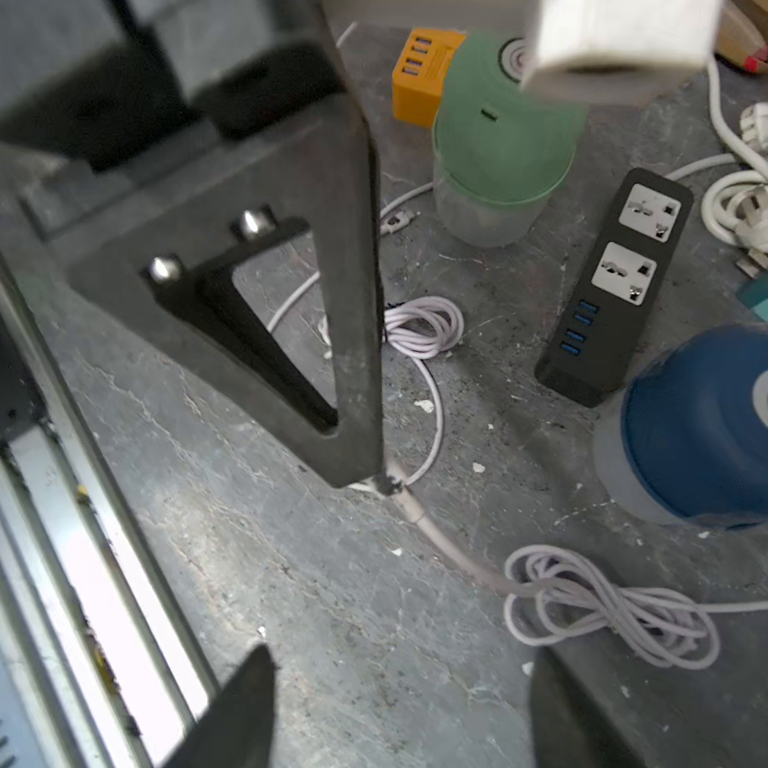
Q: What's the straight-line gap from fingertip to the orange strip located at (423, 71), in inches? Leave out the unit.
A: 14.6
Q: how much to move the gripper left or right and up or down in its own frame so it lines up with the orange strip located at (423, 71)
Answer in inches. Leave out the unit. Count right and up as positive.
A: 0.3, 5.4
